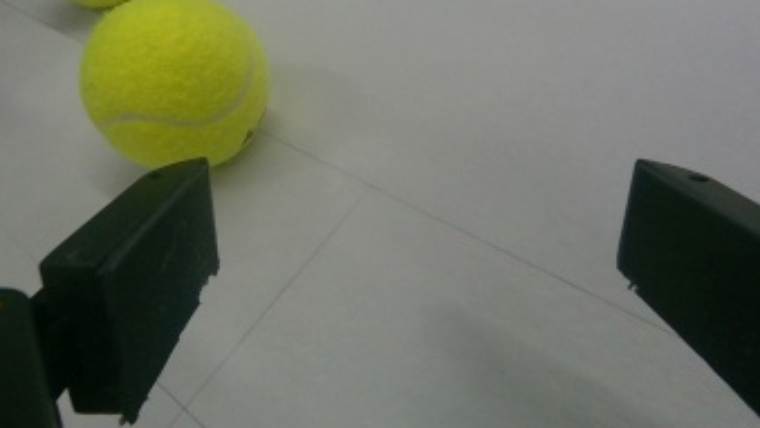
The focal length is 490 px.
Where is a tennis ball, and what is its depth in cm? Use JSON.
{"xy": [175, 75], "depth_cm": 15.6}
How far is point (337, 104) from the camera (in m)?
0.214
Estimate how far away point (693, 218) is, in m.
0.079
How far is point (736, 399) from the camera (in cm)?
12.3
